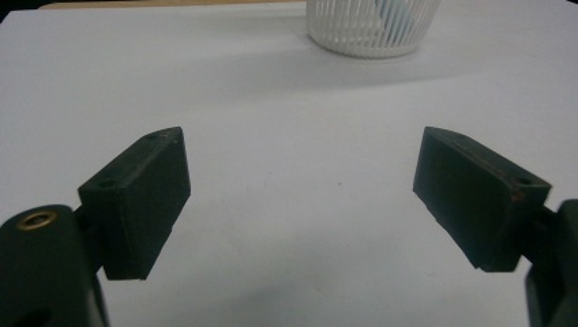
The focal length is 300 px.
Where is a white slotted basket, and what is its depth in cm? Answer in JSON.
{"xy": [370, 29], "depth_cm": 26.8}
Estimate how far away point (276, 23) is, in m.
0.342
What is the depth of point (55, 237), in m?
0.059
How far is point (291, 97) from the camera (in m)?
0.228
